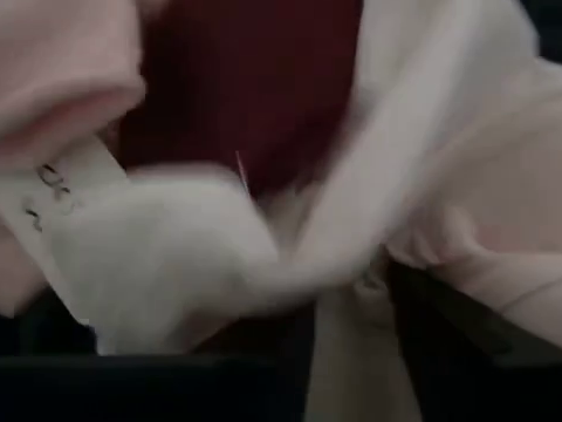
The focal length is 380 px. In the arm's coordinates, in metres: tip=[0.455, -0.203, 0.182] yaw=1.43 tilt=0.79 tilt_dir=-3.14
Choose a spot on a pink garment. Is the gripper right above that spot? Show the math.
Pink garment: pixel (39, 56)
Spot straight below the gripper: (352, 277)
Offset right in the image ≈ -0.071 m
Offset up in the image ≈ 0.043 m
Image right, in the arm's axes = (cos(yaw), sin(yaw)) = (cos(1.43), sin(1.43)) = (0.140, 0.990)
Image up, in the arm's axes = (-sin(yaw), cos(yaw)) = (-0.990, 0.140)
Move = offset right * image right + offset up * image up = -0.071 * (0.140, 0.990) + 0.043 * (-0.990, 0.140) = (-0.053, -0.064) m
New position = tip + move = (0.455, -0.203) + (-0.053, -0.064) = (0.402, -0.267) m
Length of the move = sqrt((-0.053)^2 + (-0.064)^2) = 0.083 m
Lined up (within 0.02 m)? 0.083 >= 0.02, so no
